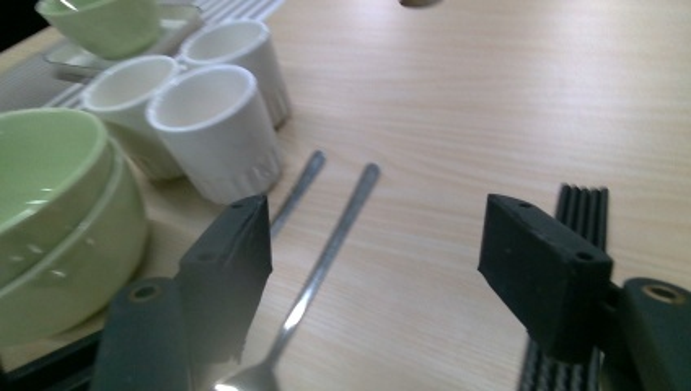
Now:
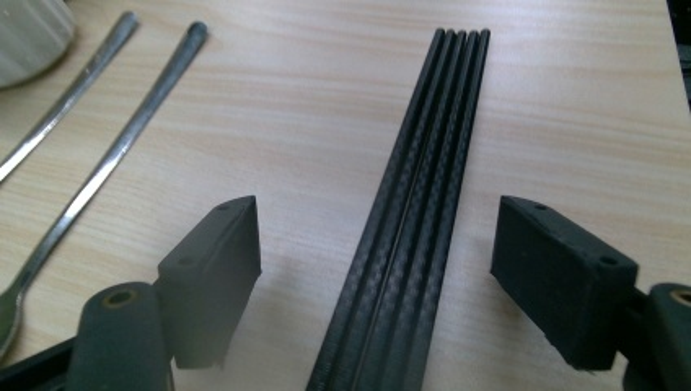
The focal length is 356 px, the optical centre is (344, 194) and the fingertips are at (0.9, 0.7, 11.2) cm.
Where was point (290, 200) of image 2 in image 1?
[462, 315]
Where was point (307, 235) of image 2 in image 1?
[480, 345]
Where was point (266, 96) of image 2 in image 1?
[431, 228]
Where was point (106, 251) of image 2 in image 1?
[328, 339]
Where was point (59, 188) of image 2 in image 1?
[286, 285]
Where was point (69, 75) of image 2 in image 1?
[279, 196]
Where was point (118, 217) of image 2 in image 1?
[333, 313]
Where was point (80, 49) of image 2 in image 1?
[284, 176]
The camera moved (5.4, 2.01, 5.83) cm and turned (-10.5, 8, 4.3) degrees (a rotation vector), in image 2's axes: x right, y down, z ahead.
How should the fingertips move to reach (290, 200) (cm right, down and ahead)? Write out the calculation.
Match in image 1: (462, 315)
Lens distortion: small
Corrected for the turn = (462, 315) rotated by (10.5, -8, -4.3) degrees = (411, 236)
Disparity in x = 411 - 290 = 121 px
Pixels from centre = 411 - 344 = 67 px
Depth = (focal length · move right - pixels from centre · move ahead) / disparity = (356 · 5.4 - 67 · 5.83) / 121 = (1922.4 - 390.61) / 121 = 1531.79 / 121 = 12.7 cm
Right of the camera = (x - centre x) · depth / focal length = (290 - 344) · 12.7 / 356 = -1.9 cm
Down from the camera = (y - centre y) · depth / focal length = (200 - 194) · 12.7 / 356 = 0.2 cm
From the fingertips = (right, down, depth) - fingertips = (-1.9, 0.2, 12.7) - (0.9, 0.7, 11.2) = (-2.8, -0.5, 1.5) cm
Between the fingers? maybe
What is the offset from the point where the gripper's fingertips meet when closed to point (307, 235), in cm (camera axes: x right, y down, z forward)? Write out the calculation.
Match in image 1: (480, 345)
Lens distortion: small
Corrected for the turn = (480, 345) rotated by (10.5, -8, -4.3) degrees = (427, 261)
Disparity in x = 427 - 307 = 120 px
Pixels from centre = 427 - 344 = 83 px
Depth = (focal length · move right - pixels from centre · move ahead) / disparity = (356 · 5.4 - 83 · 5.83) / 120 = (1922.4 - 483.89) / 120 = 1438.51 / 120 = 12.0 cm
Right of the camera = (x - centre x) · depth / focal length = (307 - 344) · 12.0 / 356 = -1.2 cm
Down from the camera = (y - centre y) · depth / focal length = (235 - 194) · 12.0 / 356 = 1.4 cm
From the fingertips = (right, down, depth) - fingertips = (-1.2, 1.4, 12.0) - (0.9, 0.7, 11.2) = (-2.1, 0.7, 0.8) cm
Between the fingers? maybe
